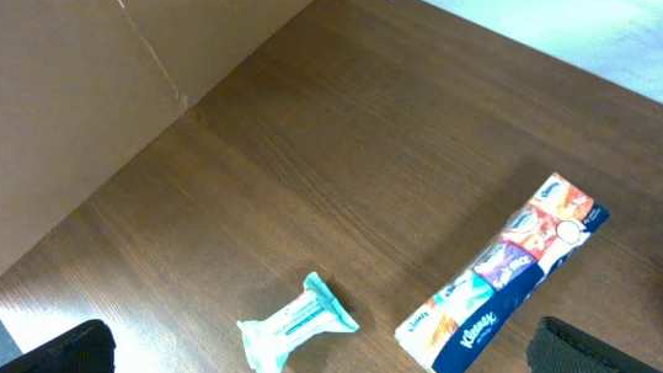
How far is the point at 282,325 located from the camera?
1.404 feet

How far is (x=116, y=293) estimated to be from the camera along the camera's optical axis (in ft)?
1.72

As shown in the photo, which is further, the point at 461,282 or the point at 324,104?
the point at 324,104

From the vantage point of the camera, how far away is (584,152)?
0.53 m

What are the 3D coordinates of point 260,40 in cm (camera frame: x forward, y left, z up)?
(70.6, 12.4, 25.5)

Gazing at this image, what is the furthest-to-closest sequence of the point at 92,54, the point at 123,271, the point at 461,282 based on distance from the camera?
the point at 123,271 > the point at 92,54 > the point at 461,282

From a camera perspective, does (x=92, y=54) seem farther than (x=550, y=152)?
No

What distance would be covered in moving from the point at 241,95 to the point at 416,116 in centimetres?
28.4

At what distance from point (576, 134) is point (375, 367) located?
1.354ft

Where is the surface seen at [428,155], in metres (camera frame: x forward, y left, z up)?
(0.561, -0.136, 0.043)

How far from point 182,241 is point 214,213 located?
5.7 centimetres

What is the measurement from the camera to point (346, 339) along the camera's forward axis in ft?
1.50

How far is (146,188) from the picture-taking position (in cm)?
59.7

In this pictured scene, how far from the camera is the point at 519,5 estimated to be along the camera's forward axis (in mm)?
600

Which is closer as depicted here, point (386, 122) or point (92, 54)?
point (92, 54)

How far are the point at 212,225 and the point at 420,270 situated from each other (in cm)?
28.6

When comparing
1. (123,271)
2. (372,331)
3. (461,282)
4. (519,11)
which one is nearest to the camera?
(461,282)

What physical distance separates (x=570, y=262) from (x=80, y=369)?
0.52m

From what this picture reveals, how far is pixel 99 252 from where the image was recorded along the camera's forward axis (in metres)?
0.56

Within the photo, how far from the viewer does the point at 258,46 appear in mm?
710

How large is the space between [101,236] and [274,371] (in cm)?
33.4

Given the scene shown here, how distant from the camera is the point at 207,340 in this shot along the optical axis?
47.8 centimetres

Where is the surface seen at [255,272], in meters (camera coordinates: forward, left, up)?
(0.512, 0.098, -0.111)
